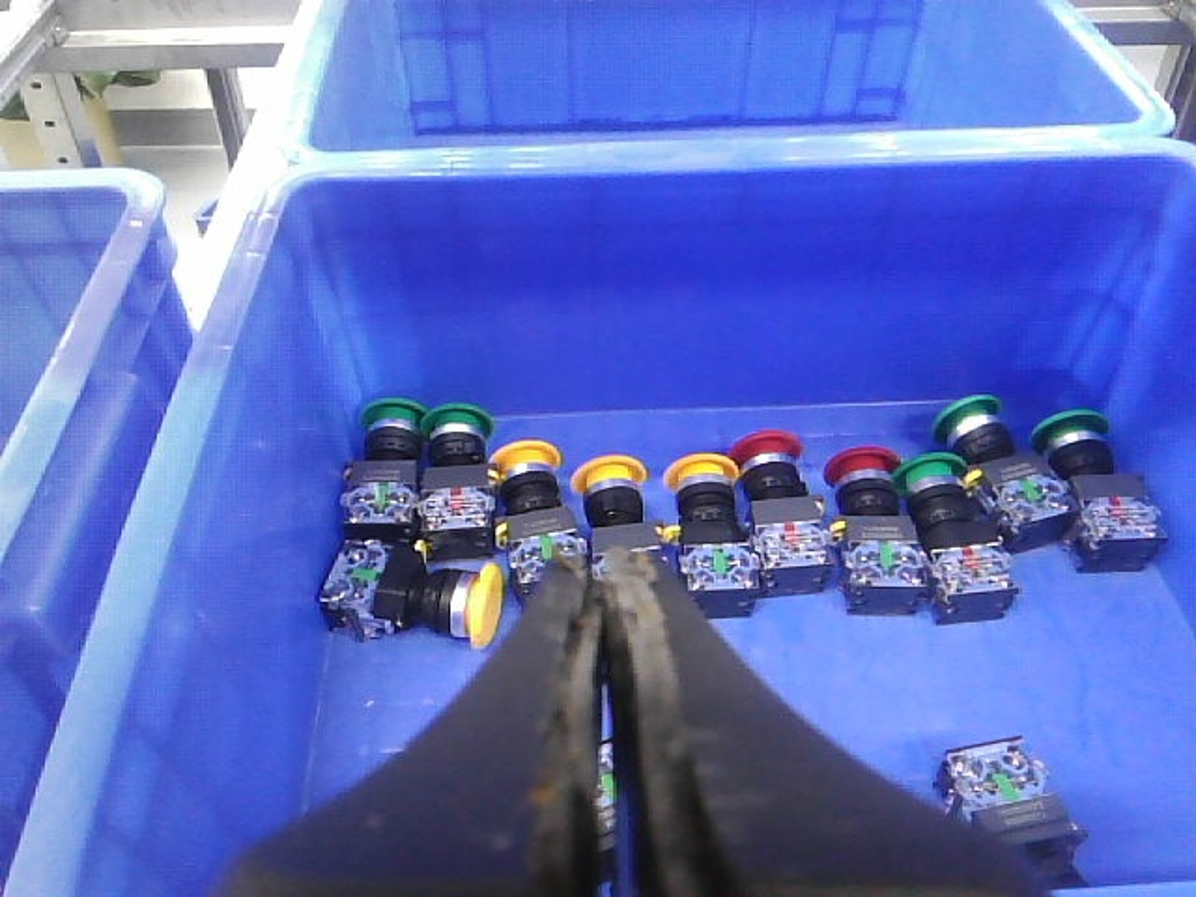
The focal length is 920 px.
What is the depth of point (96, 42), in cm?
94.8
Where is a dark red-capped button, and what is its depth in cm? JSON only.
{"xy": [866, 456], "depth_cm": 45.9}
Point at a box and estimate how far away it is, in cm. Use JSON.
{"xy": [408, 73], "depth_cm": 65.9}
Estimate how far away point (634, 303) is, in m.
0.457
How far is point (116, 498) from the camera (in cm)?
32.6
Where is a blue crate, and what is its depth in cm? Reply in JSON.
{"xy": [94, 322], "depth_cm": 33.9}
